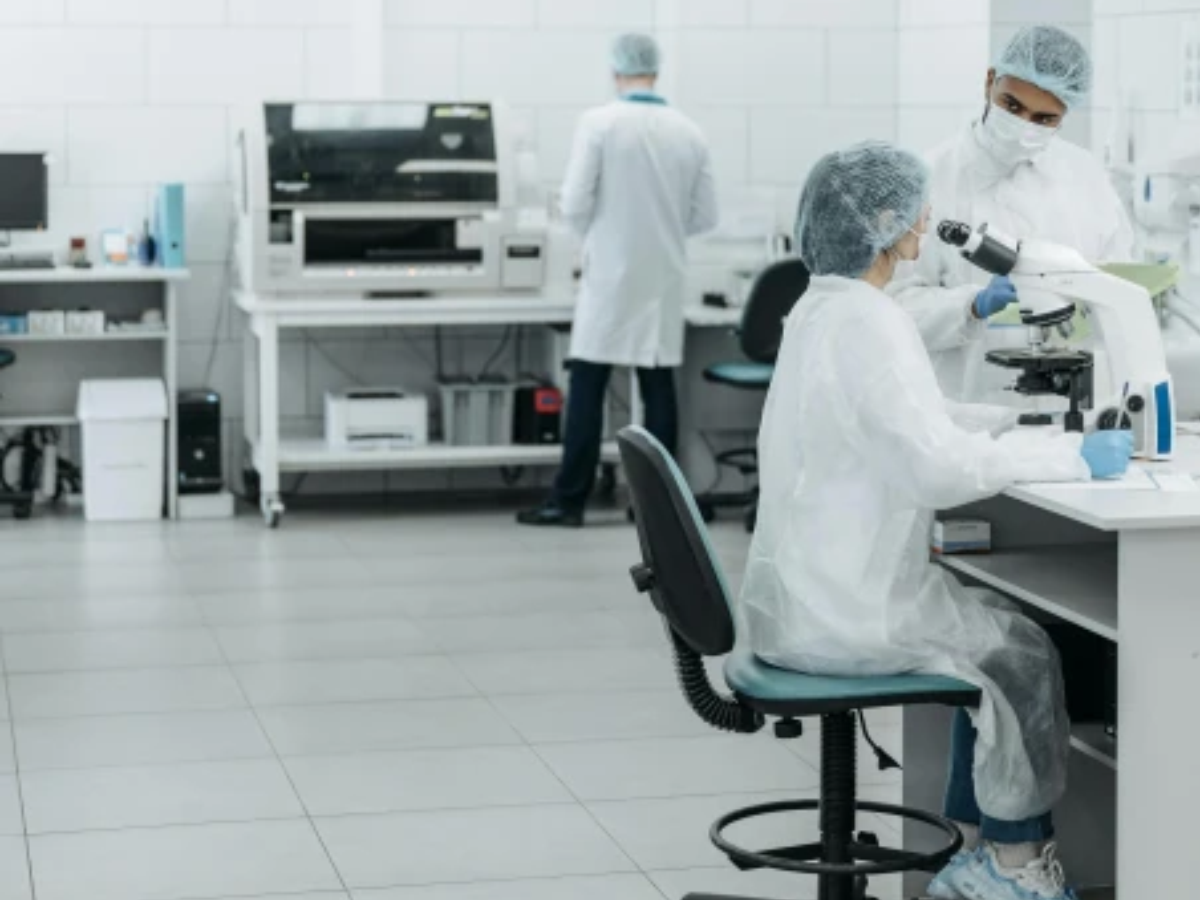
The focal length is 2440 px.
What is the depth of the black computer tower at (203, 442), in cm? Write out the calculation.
Edges: (199, 388), (200, 494)
Actual span ~ 34.7 cm
Span in pixels = sqrt((200 - 199)**2 + (494 - 388)**2) = 106 px
Depth = focal length * actual span / span in pixels = 2440 * 34.7 / 106 = 798.8 cm
